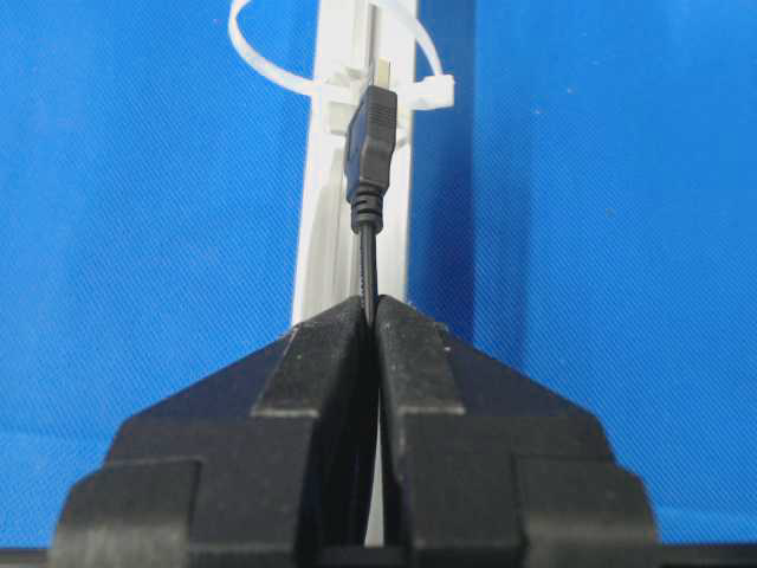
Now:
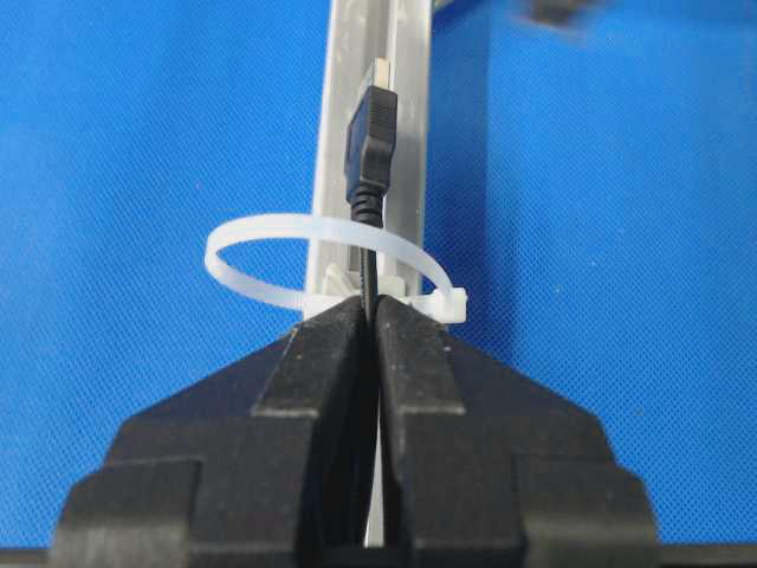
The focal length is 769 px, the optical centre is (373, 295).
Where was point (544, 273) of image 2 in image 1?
[523, 101]
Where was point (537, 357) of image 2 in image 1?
[515, 170]
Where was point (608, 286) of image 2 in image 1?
[579, 112]
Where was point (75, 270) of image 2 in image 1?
[105, 94]
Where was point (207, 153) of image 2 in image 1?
out of view
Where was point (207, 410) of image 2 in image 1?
on the gripper
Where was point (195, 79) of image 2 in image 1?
out of view
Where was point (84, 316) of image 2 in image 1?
[114, 131]
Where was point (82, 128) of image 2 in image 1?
out of view
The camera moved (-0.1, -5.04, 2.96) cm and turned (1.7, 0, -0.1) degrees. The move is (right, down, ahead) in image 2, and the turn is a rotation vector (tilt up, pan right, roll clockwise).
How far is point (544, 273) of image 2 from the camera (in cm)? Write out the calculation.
In image 1: (523, 101)
Lens distortion: small
Without the rotation = (523, 101) rotated by (-1.7, 0, 0.1) degrees = (522, 125)
Shift in y = 125 - 273 = -148 px
Pixels from centre = 125 - 295 = -170 px
Depth = (focal length * move down - pixels from centre * move ahead) / shift = (769 * (-5.04) - (-170) * 2.96) / (-148) = (-3875.76 - (-503.2)) / (-148) = -3372.56 / (-148) = 22.8 cm
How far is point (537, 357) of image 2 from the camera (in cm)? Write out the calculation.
In image 1: (515, 170)
Lens distortion: small
Without the rotation = (515, 170) rotated by (-1.7, 0, 0.1) degrees = (515, 194)
Shift in y = 194 - 357 = -163 px
Pixels from centre = 194 - 295 = -101 px
Depth = (focal length * move down - pixels from centre * move ahead) / shift = (769 * (-5.04) - (-101) * 2.96) / (-163) = (-3875.76 - (-298.96)) / (-163) = -3576.8 / (-163) = 21.9 cm
